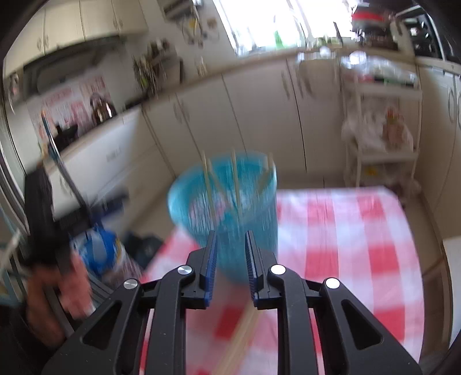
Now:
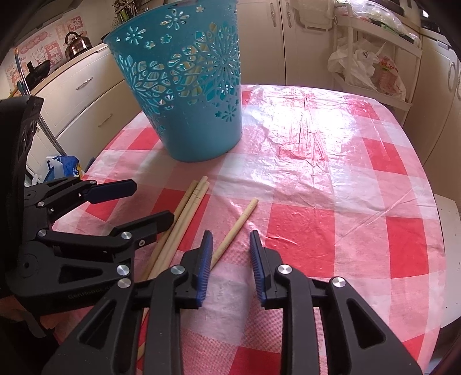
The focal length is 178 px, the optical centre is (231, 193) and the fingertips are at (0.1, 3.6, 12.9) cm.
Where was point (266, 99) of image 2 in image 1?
[293, 217]
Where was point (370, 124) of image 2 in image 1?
[376, 224]
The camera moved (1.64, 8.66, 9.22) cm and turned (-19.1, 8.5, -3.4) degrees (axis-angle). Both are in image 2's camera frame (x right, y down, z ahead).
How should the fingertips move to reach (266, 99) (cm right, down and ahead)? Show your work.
In image 1: (293, 217)
Lens distortion: too large to triangulate
Depth by eye ≈ 25.4 cm
Right of the camera ≈ 5.7 cm
Down from the camera ≈ -15.0 cm
Offset = (right, down, depth) - fingertips = (5.7, -15.0, 25.4) - (0.1, 3.6, 12.9) = (5.6, -18.6, 12.5) cm
Would closing now pinch that exact spot? no
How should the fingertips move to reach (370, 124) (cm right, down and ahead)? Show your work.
In image 1: (376, 224)
Lens distortion: too large to triangulate
Depth by eye ≈ 18.6 cm
Right of the camera ≈ 20.5 cm
Down from the camera ≈ -10.2 cm
Offset = (right, down, depth) - fingertips = (20.5, -10.2, 18.6) - (0.1, 3.6, 12.9) = (20.4, -13.8, 5.7) cm
Would closing now pinch that exact spot? no
